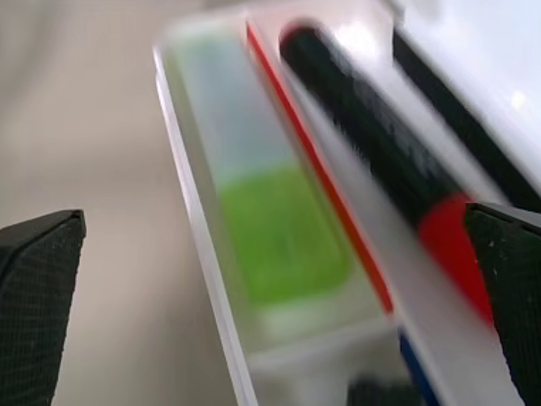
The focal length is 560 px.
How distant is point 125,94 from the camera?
0.710 ft

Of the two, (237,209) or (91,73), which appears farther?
(91,73)

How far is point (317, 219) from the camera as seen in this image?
6.38 inches

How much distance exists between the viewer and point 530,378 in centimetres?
8.5

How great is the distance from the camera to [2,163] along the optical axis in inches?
7.66

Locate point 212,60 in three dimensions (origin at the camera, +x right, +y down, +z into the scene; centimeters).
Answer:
(-2.3, -5.7, 21.8)

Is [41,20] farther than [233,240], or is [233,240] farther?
[41,20]

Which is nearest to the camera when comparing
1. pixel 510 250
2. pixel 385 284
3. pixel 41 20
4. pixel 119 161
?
pixel 510 250

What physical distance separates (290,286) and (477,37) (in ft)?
0.35

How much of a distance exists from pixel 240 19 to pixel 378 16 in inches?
2.20

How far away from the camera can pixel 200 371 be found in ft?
0.46

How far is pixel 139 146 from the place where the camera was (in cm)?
19.6

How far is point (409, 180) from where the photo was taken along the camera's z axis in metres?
0.16

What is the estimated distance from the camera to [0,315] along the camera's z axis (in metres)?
0.06

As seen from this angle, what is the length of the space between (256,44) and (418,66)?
0.200ft

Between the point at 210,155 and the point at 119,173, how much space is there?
0.03 metres

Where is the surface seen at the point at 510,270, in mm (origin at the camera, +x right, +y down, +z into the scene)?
(38, 11, 91)

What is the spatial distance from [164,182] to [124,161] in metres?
0.02

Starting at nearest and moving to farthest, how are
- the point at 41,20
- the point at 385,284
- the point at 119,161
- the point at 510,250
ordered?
the point at 510,250
the point at 385,284
the point at 119,161
the point at 41,20

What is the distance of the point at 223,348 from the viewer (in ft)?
0.46

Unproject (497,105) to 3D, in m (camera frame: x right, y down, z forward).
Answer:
(0.071, -0.031, 0.179)

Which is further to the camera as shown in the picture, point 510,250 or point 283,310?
point 283,310

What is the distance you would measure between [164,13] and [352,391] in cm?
19.7
